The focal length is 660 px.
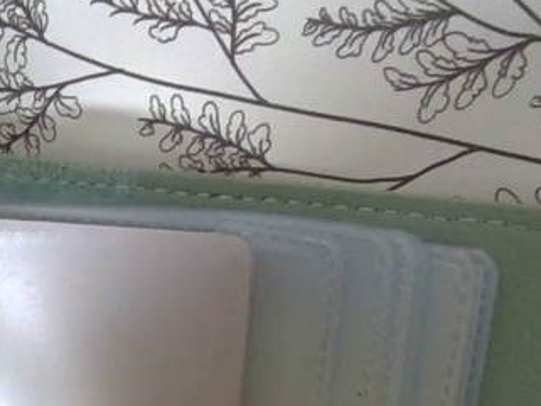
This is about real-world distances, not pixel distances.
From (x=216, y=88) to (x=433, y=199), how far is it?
3.2 cm

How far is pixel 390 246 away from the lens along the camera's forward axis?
7.9 cm

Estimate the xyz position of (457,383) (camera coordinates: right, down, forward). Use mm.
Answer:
(23, 22, 82)

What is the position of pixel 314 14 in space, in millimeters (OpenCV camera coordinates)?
(5, -23, 87)

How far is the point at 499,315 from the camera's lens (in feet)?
0.274

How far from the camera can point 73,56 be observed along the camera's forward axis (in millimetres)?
93

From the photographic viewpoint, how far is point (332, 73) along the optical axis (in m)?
0.087

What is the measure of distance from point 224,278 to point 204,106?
25 millimetres

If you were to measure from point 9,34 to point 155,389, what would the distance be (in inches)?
2.17

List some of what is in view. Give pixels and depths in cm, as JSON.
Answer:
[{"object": "whitish sheet", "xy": [100, 378], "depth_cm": 8.1}]

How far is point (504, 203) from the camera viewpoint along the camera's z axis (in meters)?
0.085

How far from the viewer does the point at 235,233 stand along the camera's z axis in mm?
81

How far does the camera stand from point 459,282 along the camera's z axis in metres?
0.081

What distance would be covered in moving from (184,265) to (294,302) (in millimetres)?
14

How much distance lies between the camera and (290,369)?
8.1 cm
